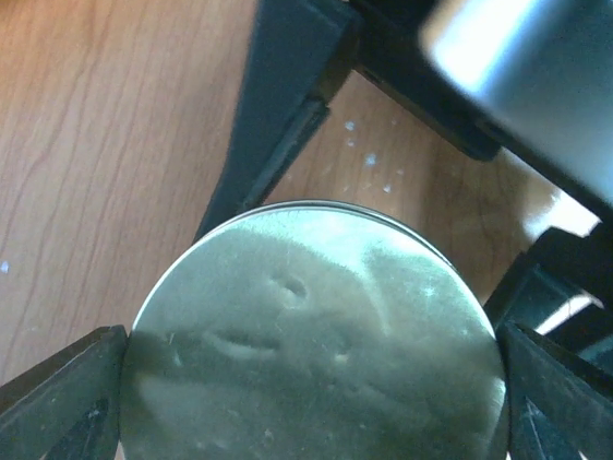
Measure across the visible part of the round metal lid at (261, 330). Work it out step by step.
Real span ≈ 7.6 cm
Opposite edges: (132, 330), (492, 330)
Span in pixels = 492 − 132 = 360 px
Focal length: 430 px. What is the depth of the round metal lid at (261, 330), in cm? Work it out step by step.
Depth = focal length × real span / span in pixels = 430 × 7.6 / 360 = 9.1 cm
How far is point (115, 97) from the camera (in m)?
0.17
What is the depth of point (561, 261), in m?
0.11
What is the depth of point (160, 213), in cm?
16.1
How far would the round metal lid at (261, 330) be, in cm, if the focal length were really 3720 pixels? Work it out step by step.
Depth = focal length × real span / span in pixels = 3720 × 7.6 / 360 = 78.5 cm
